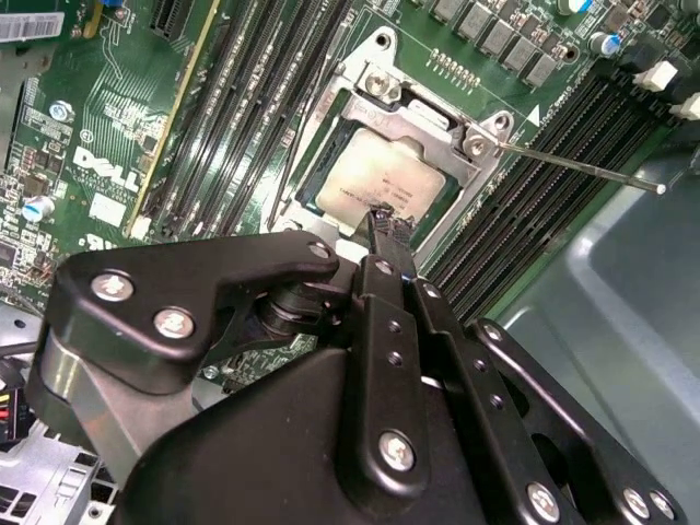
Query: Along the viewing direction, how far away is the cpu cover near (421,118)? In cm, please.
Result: I'd say 15.9 cm.
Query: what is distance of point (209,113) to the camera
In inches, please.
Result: Estimated at 6.4 in.
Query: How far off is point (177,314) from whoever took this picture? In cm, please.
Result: It's 7.2 cm away.
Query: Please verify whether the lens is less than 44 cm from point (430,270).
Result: yep
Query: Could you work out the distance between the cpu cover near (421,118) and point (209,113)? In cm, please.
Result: 7.9 cm or so.
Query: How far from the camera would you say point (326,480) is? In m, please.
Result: Approximately 0.061 m.
